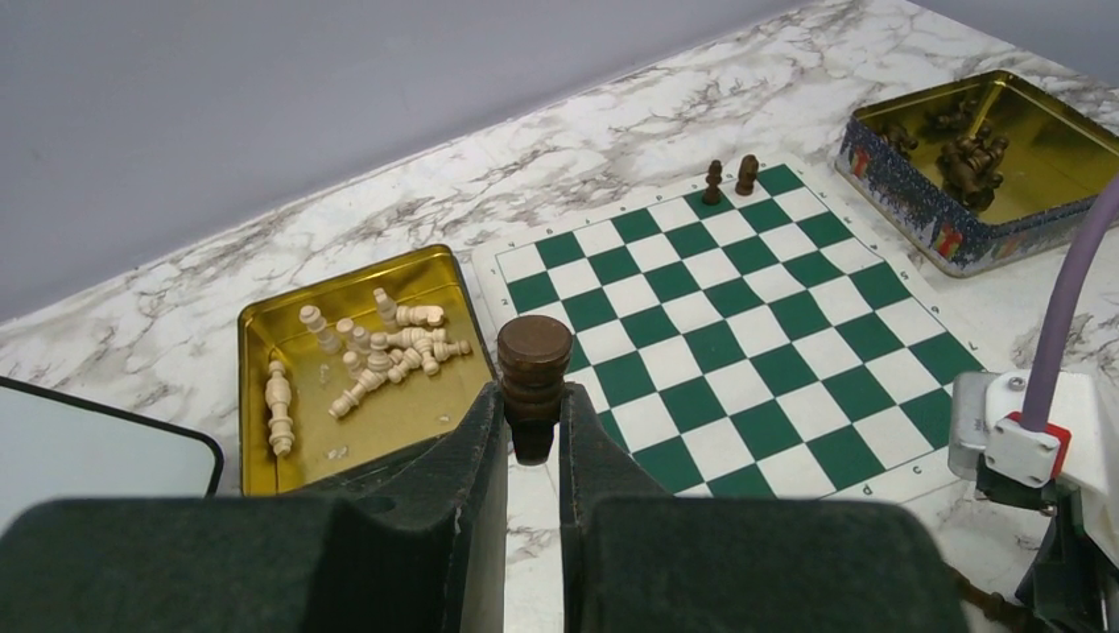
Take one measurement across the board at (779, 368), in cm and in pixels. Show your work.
Actual span: about 33.7 cm
Edges: (611, 204), (911, 497)
Apparent span = sqrt((911 - 611)^2 + (497 - 204)^2) = 419 px
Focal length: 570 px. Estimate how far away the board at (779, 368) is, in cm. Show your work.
Depth = focal length * actual span / apparent span = 570 * 33.7 / 419 = 45.8 cm
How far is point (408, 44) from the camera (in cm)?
55.6
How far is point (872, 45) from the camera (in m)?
0.679
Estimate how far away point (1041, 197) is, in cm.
49.7
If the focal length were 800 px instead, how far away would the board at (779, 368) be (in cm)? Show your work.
Depth = focal length * actual span / apparent span = 800 * 33.7 / 419 = 64.3 cm
